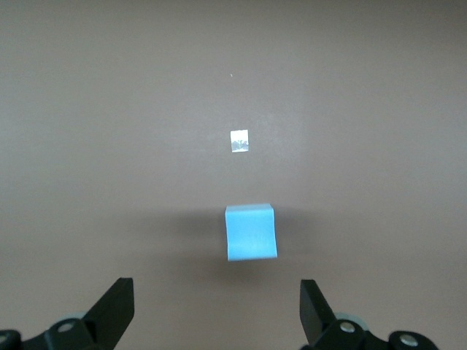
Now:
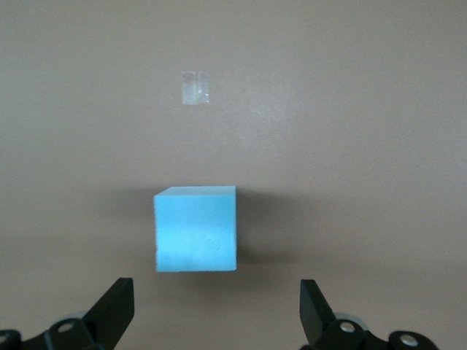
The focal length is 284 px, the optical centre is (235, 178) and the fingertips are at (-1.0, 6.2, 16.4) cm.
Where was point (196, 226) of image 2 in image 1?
[250, 230]
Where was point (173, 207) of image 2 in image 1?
[236, 218]
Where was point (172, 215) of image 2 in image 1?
[236, 224]
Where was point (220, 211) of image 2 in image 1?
[264, 220]
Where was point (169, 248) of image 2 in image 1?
[235, 244]
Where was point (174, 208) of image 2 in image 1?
[237, 219]
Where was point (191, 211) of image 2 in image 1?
[246, 220]
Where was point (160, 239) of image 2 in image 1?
[229, 239]
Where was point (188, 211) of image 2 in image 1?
[244, 221]
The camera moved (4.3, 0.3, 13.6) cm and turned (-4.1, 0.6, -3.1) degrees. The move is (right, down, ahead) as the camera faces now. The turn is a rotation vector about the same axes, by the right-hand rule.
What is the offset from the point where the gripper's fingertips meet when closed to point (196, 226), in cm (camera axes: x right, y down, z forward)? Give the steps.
Match in image 1: (250, 230)
Lens distortion: small
Without the rotation = (250, 230) rotated by (4.1, -0.6, 3.1) degrees = (245, 210)
Shift in x = 245 - 196 = 49 px
Pixels from centre = 245 - 235 = 10 px
Depth = (focal length * move right - pixels from centre * move ahead) / shift = (284 * 4.3 - 10 * 13.6) / 49 = (1221.2 - 136) / 49 = 1085.2 / 49 = 22.1 cm
Right of the camera = (x - centre x) * depth / focal length = (196 - 235) * 22.1 / 284 = -3.0 cm
Down from the camera = (y - centre y) * depth / focal length = (226 - 178) * 22.1 / 284 = 3.7 cm
From the fingertips = (right, down, depth) - fingertips = (-3.0, 3.7, 22.1) - (-1.0, 6.2, 16.4) = (-2.0, -2.5, 5.7) cm
Between the fingers? no
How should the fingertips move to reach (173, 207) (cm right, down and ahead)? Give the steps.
Match in image 1: (236, 218)
Lens distortion: small
Without the rotation = (236, 218) rotated by (4.1, -0.6, 3.1) degrees = (231, 197)
Shift in x = 231 - 173 = 58 px
Pixels from centre = 231 - 235 = -4 px
Depth = (focal length * move right - pixels from centre * move ahead) / shift = (284 * 4.3 - (-4) * 13.6) / 58 = (1221.2 - (-54.4)) / 58 = 1275.6 / 58 = 22.0 cm
Right of the camera = (x - centre x) * depth / focal length = (173 - 235) * 22.0 / 284 = -4.8 cm
Down from the camera = (y - centre y) * depth / focal length = (207 - 178) * 22.0 / 284 = 2.2 cm
From the fingertips = (right, down, depth) - fingertips = (-4.8, 2.2, 22.0) - (-1.0, 6.2, 16.4) = (-3.8, -4.0, 5.6) cm
Between the fingers? no
